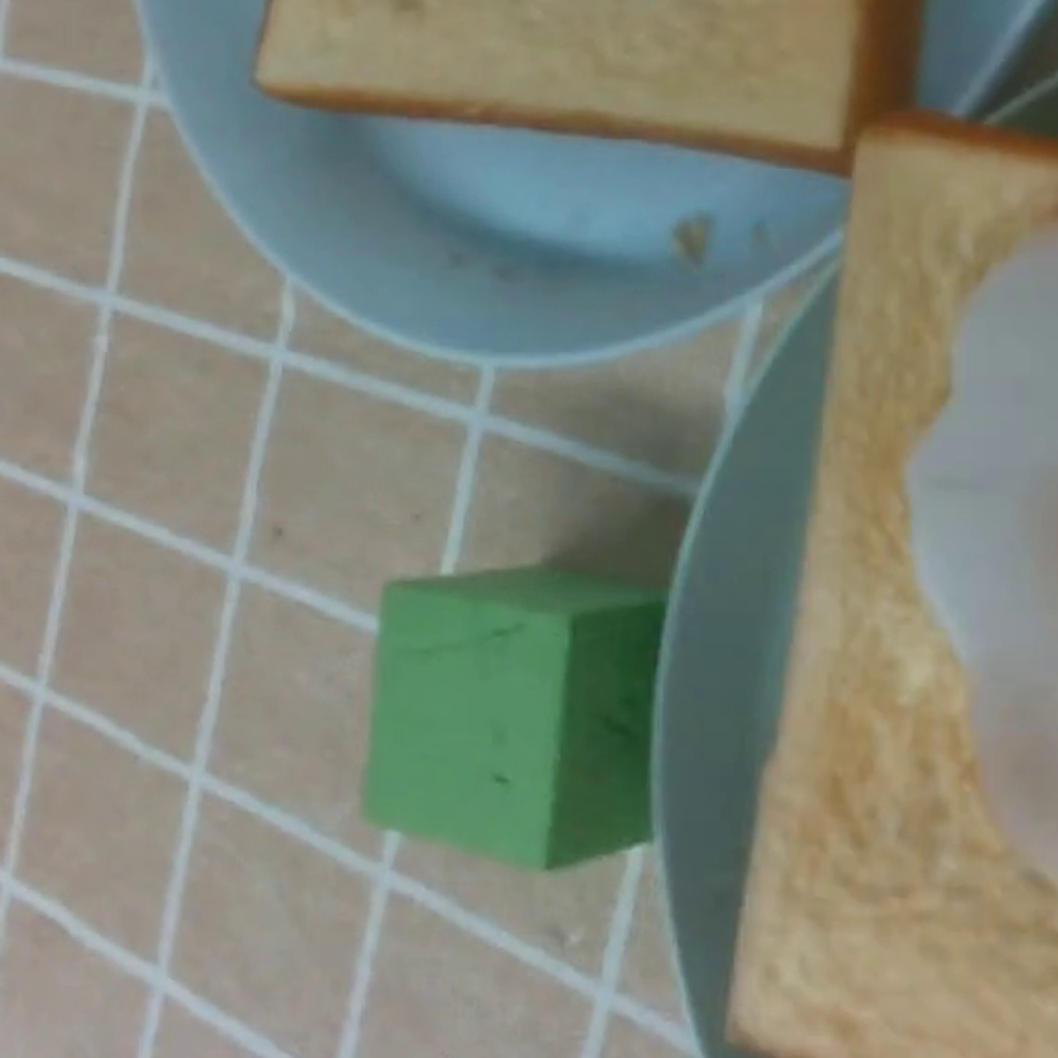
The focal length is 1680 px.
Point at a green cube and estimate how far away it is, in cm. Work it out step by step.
Position in the image: (506, 777)
Edge pixels: (373, 707), (649, 726)
Apparent size = √((649 − 373)² + (726 − 707)²) = 277 px
True size ≈ 4.0 cm
Distance = focal length × true size ÷ apparent size = 1680 × 4.0 ÷ 277 = 24.3 cm
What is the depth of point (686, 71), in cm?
23.0
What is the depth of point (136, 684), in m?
0.32
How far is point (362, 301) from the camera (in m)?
0.27
